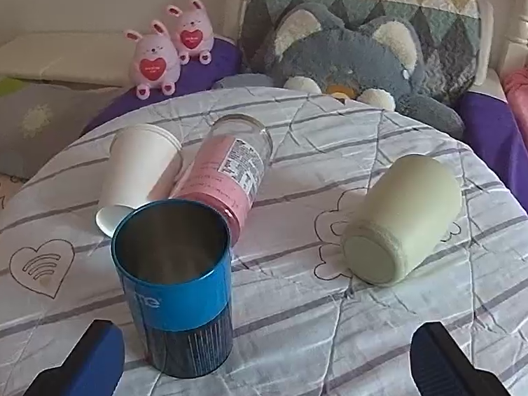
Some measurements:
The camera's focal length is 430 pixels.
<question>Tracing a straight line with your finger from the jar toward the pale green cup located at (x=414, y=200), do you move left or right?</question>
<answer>right</answer>
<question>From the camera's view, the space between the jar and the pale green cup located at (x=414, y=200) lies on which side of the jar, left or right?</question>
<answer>right</answer>
